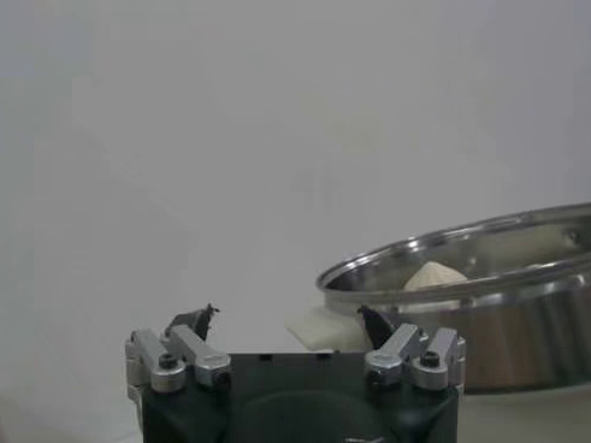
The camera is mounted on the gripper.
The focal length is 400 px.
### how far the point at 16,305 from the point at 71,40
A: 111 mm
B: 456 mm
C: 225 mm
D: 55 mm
B

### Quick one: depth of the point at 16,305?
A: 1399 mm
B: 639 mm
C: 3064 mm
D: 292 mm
B

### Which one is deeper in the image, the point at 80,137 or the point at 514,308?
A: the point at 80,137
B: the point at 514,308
A

